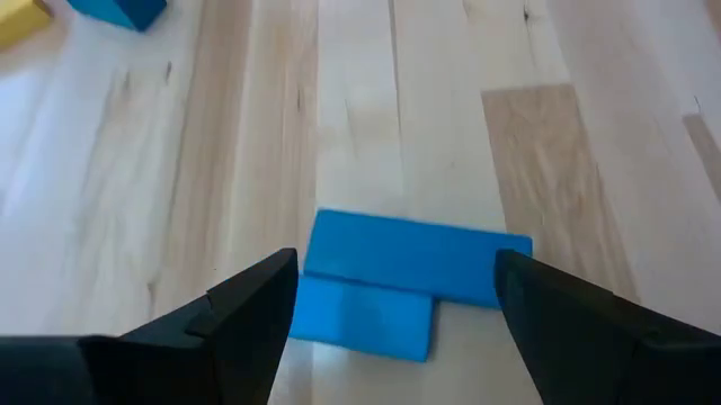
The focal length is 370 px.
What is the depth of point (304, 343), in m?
0.153
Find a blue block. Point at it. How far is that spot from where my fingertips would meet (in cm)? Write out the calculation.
Where the fingertips would meet: pixel (397, 269), depth ≈ 11.0 cm
Blue block: pixel (364, 318), depth ≈ 14.0 cm
Ahead = object depth − fingertip depth = 14.0 − 11.0 = 3.0 cm
Right of the fingertips ≈ -1.0 cm
Down from the fingertips ≈ 2.4 cm
Total distance = √(ahead² + right² + down²) = √(3.0² + (-1.0)² + 2.4²) = 4.0 cm
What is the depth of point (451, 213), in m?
0.167
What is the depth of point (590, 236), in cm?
15.5
